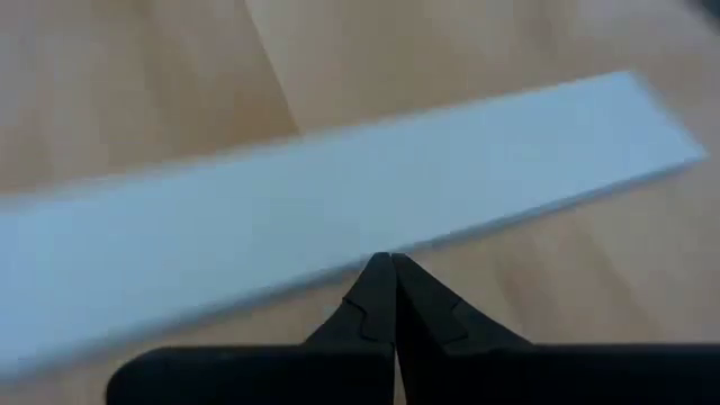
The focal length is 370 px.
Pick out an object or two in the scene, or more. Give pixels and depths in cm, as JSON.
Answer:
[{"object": "wide flat white strip", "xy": [336, 185], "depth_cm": 13.4}]

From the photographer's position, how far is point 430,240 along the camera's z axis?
13.0cm

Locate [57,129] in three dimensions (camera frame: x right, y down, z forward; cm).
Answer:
(-11.2, -2.8, 13.2)

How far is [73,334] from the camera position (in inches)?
4.07

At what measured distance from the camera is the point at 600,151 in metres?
0.16

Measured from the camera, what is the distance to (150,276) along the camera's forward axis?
0.11m

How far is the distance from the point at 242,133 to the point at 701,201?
188mm

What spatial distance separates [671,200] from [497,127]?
7.6 cm

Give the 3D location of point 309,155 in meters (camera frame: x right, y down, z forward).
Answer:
(-0.020, -0.019, 0.138)

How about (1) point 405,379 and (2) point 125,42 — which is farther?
(2) point 125,42

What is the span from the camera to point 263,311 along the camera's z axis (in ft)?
0.37

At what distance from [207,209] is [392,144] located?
0.07 metres

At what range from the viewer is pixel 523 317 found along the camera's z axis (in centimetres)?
12.0

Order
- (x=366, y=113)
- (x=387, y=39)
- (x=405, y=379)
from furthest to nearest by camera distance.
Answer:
1. (x=387, y=39)
2. (x=366, y=113)
3. (x=405, y=379)

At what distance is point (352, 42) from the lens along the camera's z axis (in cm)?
16.8

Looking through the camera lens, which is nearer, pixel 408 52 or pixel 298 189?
pixel 298 189

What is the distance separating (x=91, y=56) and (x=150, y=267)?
0.10 metres

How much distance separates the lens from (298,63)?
0.520 feet
